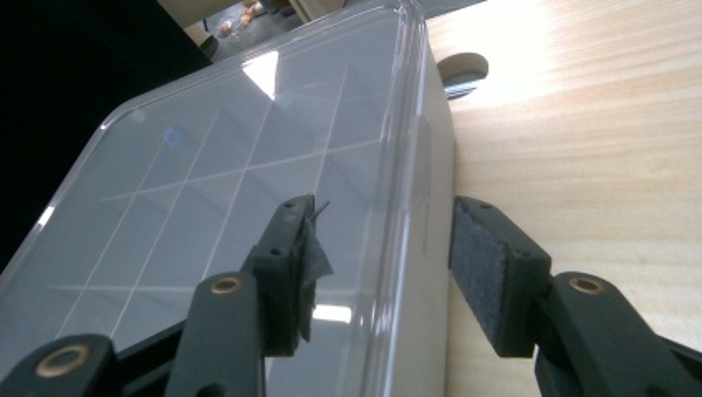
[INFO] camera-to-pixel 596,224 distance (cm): 17.0
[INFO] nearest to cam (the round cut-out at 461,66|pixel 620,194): pixel 620,194
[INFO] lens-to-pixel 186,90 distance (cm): 30.5
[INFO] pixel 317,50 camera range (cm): 23.6
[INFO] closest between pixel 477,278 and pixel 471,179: pixel 477,278
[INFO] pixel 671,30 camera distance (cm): 19.2
